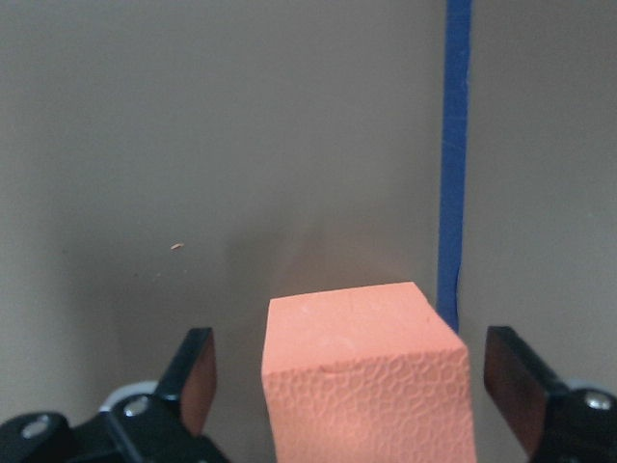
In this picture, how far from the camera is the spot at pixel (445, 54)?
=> 6.7in
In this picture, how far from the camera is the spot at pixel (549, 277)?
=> 7.4in
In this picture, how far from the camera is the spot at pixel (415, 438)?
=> 5.0in
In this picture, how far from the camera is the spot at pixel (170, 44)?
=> 6.5in
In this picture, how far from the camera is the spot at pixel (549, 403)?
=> 4.2in
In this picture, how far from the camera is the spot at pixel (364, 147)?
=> 6.9in
